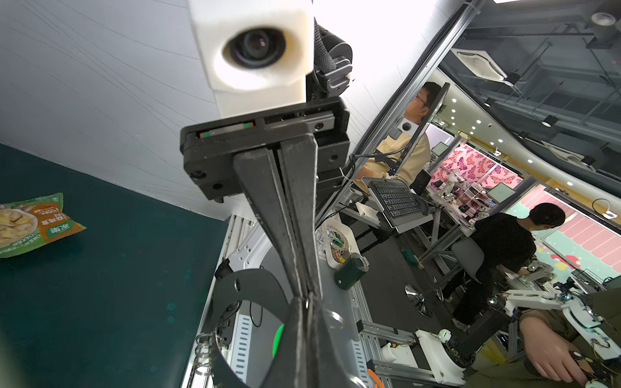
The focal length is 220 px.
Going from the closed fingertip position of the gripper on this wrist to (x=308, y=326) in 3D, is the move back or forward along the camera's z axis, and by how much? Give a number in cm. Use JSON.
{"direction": "back", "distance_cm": 1.7}

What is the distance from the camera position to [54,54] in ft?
1.757

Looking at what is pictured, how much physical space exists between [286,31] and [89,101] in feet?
2.613

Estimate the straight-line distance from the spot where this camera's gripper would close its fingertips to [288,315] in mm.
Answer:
15

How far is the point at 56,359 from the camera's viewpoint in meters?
0.363

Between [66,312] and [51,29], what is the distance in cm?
60.0

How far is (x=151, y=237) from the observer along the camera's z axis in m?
0.597

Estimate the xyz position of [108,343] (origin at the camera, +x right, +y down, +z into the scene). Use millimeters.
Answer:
(-372, 275, 408)

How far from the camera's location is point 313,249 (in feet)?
0.376

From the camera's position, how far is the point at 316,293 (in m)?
0.109

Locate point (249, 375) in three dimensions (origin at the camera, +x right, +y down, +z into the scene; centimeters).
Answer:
(-12.8, 39.4, 48.6)

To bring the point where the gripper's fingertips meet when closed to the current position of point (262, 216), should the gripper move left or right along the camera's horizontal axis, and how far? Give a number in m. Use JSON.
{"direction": "left", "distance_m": 0.025}

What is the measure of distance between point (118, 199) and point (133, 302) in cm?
30.7

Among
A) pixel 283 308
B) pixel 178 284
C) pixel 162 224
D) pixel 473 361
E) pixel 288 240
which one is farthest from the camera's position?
pixel 473 361

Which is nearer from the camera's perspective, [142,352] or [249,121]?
[249,121]

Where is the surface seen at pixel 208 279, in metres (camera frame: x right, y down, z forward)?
(-0.270, 0.237, 0.595)

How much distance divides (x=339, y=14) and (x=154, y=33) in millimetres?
455

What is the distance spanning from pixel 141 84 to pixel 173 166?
8.90 inches

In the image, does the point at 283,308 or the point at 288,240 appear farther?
the point at 283,308

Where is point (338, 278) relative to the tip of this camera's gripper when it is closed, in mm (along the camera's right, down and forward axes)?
(120, 277, 744)

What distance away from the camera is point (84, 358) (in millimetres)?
380

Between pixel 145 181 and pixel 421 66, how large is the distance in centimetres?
90.3

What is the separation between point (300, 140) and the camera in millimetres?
131

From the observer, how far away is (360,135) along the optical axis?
69.7cm

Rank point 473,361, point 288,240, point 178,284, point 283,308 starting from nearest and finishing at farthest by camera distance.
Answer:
point 288,240, point 283,308, point 178,284, point 473,361

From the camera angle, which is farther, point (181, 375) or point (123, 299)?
point (123, 299)

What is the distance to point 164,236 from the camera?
0.621 metres
